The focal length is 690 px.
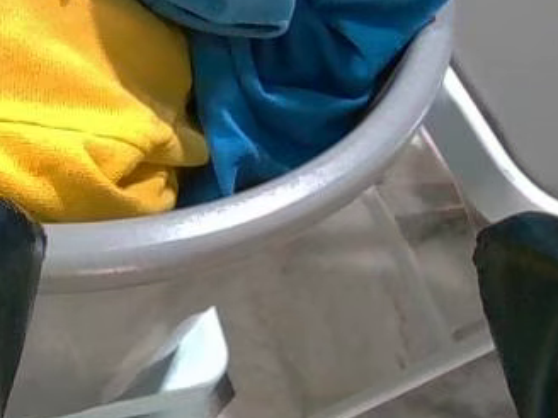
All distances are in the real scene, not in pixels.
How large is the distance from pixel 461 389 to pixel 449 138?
1.597 feet

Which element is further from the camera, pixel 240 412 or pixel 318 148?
pixel 240 412

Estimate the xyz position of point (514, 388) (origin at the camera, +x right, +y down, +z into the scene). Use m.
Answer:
(0.032, 0.025, 0.098)

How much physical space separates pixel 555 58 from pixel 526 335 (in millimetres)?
556

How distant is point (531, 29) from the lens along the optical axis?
607 mm

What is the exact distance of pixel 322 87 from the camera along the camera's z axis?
262mm

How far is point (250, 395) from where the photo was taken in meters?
0.82

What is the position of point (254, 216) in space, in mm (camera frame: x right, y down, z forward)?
(-7, 2, 189)

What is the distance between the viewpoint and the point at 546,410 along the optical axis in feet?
0.29

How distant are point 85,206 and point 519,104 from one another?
16.75 inches

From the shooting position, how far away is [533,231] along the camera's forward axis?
0.305 feet

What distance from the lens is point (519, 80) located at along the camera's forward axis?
556 mm

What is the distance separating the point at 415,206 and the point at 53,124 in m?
0.89

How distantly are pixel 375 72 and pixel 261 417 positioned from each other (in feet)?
2.06

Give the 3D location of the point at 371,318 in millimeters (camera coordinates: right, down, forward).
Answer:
(119, 144, 919)

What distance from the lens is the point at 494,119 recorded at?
1.699ft

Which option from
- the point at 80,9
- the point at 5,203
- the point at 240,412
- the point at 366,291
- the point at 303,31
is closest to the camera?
the point at 5,203

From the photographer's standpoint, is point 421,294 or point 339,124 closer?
point 339,124

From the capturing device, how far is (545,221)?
0.310 feet

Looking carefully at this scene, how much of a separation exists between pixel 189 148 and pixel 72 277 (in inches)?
3.51

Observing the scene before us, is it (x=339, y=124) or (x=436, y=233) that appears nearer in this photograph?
(x=339, y=124)

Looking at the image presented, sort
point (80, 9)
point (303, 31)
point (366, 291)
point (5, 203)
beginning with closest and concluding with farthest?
1. point (5, 203)
2. point (80, 9)
3. point (303, 31)
4. point (366, 291)

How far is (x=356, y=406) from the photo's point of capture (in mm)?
780
